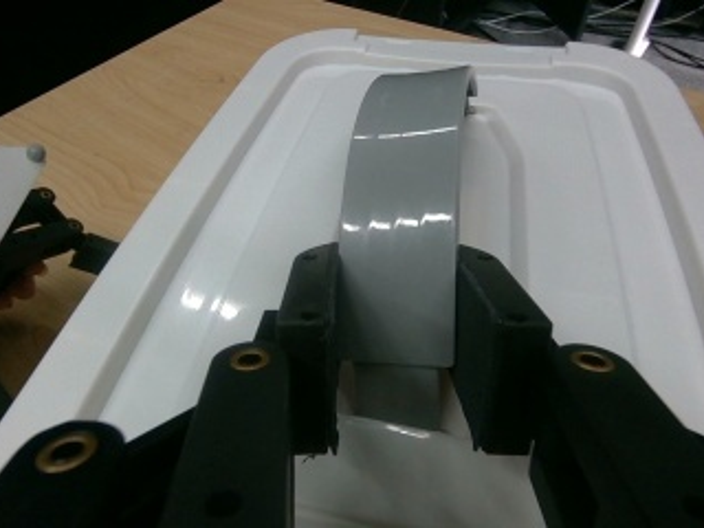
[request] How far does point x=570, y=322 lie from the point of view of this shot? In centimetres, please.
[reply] 11.5cm.
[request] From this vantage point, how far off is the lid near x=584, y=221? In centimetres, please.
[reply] 15.1cm.
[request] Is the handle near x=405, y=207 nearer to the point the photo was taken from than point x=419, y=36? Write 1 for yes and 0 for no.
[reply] 1
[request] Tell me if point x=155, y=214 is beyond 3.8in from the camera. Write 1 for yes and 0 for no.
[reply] 1
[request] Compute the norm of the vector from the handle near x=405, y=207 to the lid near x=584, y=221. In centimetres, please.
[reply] 8.2cm.
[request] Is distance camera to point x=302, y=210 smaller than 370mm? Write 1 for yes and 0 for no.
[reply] 1
